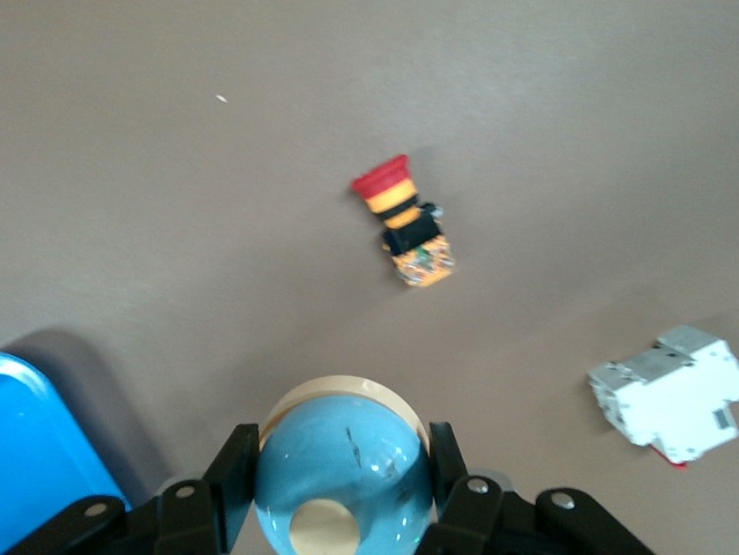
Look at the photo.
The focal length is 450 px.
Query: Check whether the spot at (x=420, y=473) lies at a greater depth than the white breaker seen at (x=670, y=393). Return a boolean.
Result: false
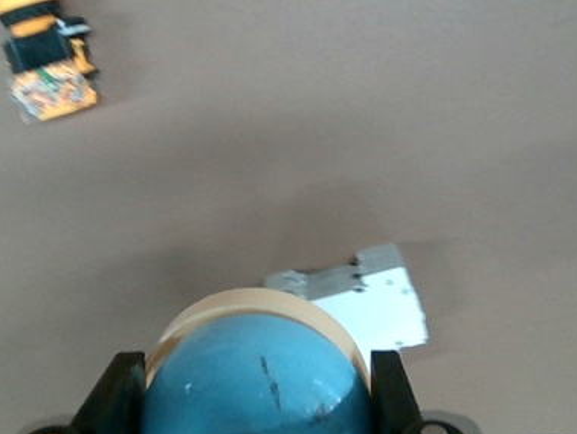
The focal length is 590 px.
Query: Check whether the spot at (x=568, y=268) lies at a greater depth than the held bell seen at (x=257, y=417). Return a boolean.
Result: true
